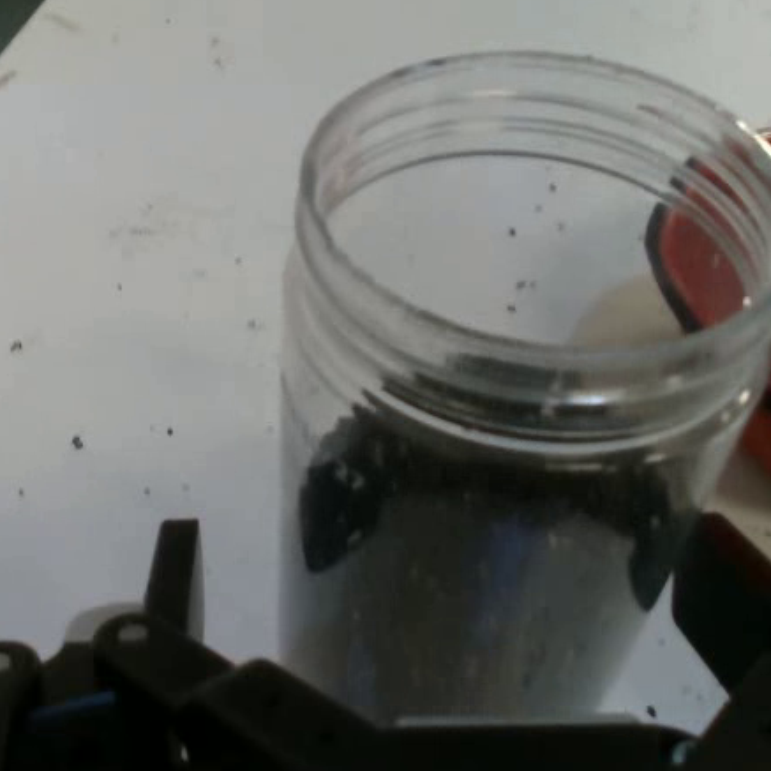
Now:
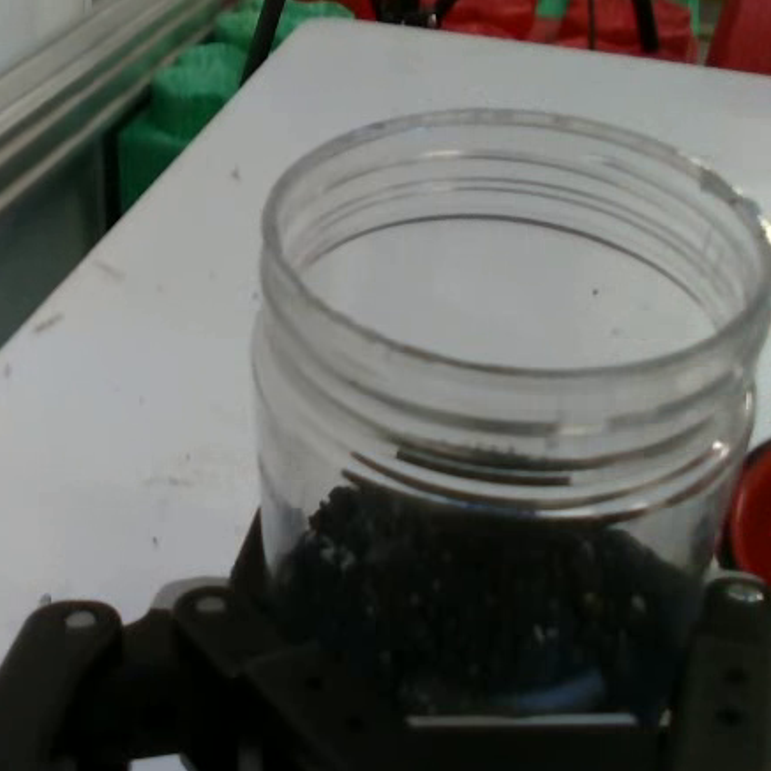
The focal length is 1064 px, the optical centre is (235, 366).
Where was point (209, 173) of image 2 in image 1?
out of view
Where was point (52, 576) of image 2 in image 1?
[21, 325]
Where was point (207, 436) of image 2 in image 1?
[169, 187]
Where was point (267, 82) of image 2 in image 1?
out of view
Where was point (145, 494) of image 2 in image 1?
[109, 246]
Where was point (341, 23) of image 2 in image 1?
out of view
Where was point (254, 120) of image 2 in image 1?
out of view
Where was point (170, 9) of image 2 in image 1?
out of view
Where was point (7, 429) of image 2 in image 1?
out of view
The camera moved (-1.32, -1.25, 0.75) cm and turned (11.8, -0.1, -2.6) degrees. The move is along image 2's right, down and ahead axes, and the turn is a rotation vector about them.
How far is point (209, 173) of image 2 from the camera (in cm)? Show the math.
Match in image 1: out of view, so can't triangulate
Depth ≈ 63.1 cm
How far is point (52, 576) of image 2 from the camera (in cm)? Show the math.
Match in image 1: (21, 325)
Lens distortion: small
With the camera's turn undone = (21, 325) rotated by (-11.8, 0.1, 2.6) degrees = (17, 536)
Parallax in y = 536 - 576 = -40 px
Pixels from centre = 536 - 366 = 170 px
Depth = (focal length · move down - pixels from centre · move ahead) / parallax = (1064 · (-1.25) - 170 · 0.75) / (-40) = (-1330 - 127.5) / (-40) = -1457.5 / (-40) = 36.4 cm
